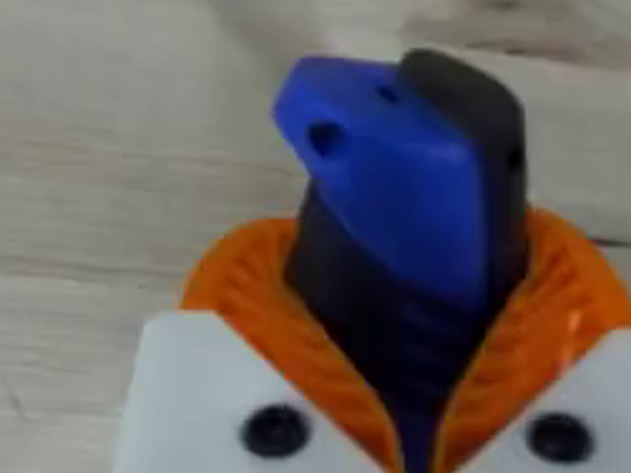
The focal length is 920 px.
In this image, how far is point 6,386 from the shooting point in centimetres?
32.4

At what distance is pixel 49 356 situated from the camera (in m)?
0.322

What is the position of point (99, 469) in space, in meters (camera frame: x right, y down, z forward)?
(-0.074, 0.080, 0.330)

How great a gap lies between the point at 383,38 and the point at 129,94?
85mm

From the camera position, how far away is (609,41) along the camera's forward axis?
29.8 centimetres

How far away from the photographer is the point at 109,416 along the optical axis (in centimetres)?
32.6

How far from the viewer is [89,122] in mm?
306

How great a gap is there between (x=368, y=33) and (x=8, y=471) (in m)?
0.194

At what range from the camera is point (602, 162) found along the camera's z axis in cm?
30.7

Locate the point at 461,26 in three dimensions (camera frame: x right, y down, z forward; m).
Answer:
(0.048, -0.069, 0.297)

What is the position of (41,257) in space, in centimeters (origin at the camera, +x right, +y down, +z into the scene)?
(-9.0, 0.7, 31.5)

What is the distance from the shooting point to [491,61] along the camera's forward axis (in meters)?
0.300

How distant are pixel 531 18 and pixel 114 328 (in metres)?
0.174

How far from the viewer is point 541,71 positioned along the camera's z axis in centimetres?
30.1

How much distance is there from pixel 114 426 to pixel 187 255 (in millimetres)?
66

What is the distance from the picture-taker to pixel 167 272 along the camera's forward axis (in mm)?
316

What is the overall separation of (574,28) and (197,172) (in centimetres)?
13.4
